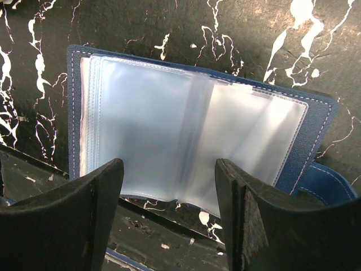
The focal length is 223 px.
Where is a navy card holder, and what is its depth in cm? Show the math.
Location: (186, 141)
Edges: (68, 112), (325, 166)
Apparent size = √((325 - 68)² + (166 - 112)²) = 263 px
Real size ≈ 16.5 cm
Depth = focal length × real size / apparent size = 223 × 16.5 / 263 = 14.0 cm
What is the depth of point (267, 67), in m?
0.130
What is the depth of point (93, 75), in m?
0.127
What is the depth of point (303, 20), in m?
0.117
